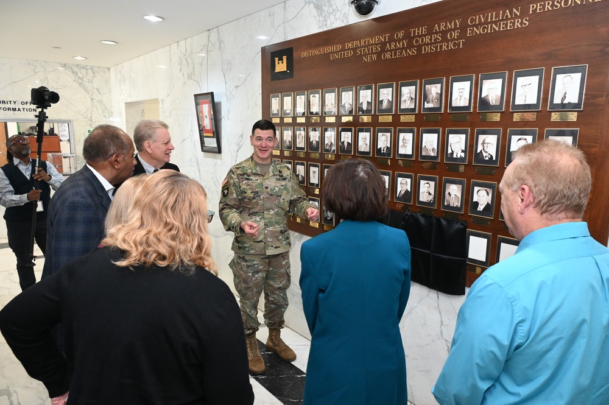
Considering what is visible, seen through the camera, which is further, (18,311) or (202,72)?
(202,72)

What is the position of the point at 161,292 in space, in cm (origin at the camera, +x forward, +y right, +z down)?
(96, -37, 23)

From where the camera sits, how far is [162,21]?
12.6ft

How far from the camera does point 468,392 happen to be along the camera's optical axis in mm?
1030

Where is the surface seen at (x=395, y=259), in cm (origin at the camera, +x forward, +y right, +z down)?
(146, 36, 22)

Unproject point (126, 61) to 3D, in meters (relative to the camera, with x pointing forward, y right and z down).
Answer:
(6.05, -2.88, -2.28)

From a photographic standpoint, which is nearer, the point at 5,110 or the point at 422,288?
the point at 422,288

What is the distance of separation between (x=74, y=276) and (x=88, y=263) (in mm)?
50

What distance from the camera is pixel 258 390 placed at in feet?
8.67

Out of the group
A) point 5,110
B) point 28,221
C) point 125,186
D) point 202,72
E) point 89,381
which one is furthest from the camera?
point 5,110

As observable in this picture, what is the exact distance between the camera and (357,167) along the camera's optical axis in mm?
1483

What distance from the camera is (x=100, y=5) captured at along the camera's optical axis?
11.0 feet

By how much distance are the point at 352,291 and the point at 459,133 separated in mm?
1187

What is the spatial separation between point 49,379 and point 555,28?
253cm

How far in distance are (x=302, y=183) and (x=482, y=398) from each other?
2.29 m

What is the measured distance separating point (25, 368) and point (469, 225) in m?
2.10

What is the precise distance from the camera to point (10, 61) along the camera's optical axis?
5.96 metres

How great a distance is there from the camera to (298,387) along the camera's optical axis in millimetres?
2686

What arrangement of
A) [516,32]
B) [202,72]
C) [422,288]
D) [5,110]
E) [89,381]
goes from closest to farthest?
[89,381], [516,32], [422,288], [202,72], [5,110]

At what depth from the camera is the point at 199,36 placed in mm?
4301

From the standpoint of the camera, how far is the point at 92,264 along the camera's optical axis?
101 centimetres

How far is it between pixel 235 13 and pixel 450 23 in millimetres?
2220

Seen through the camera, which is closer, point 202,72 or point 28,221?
point 28,221
